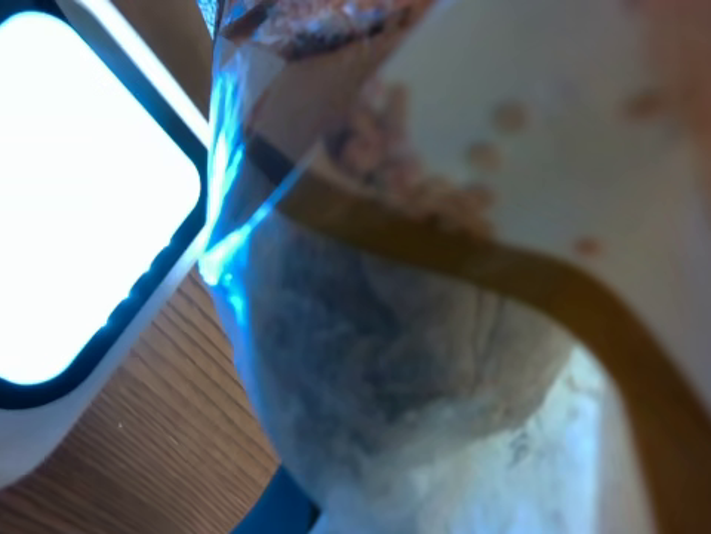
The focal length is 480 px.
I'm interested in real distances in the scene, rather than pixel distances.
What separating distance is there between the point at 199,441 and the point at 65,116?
180 mm

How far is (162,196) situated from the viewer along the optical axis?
142mm

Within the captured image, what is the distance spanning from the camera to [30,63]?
4.43 inches

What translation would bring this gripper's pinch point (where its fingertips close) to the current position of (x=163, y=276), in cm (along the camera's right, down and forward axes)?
(-6.1, -3.1, 5.3)

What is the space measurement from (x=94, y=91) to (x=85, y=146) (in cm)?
1.4

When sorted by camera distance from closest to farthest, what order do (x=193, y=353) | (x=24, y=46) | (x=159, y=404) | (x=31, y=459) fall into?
(x=24, y=46) → (x=31, y=459) → (x=159, y=404) → (x=193, y=353)

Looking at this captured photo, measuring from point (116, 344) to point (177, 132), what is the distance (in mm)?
64

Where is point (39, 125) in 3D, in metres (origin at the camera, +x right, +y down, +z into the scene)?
(-0.075, -0.034, 0.116)

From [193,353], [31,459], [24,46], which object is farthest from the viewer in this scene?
[193,353]

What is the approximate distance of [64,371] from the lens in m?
0.129

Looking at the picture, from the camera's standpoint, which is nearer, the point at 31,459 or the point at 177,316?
the point at 31,459

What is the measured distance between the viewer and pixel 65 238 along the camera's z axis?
0.124 metres

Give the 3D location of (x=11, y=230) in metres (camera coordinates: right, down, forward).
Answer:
(-0.081, -0.009, 0.115)

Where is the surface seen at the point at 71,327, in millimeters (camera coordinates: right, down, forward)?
(-75, 16, 129)

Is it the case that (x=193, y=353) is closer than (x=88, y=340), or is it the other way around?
(x=88, y=340)

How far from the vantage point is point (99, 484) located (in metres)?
0.201

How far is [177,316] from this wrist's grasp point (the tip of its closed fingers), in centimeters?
17.7

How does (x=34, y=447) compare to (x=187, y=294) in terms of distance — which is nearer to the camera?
(x=34, y=447)

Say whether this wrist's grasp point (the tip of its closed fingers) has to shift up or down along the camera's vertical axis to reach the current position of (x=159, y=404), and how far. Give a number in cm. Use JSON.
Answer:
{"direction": "down", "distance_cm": 3.0}

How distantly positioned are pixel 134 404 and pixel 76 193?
0.416 ft

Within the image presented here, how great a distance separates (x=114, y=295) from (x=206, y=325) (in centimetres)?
12.7

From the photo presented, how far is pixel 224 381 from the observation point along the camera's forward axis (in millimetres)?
268

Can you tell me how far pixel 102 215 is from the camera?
0.130 meters

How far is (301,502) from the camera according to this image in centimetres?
6.1

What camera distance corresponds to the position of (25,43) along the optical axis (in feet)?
0.365

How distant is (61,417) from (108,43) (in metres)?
0.100
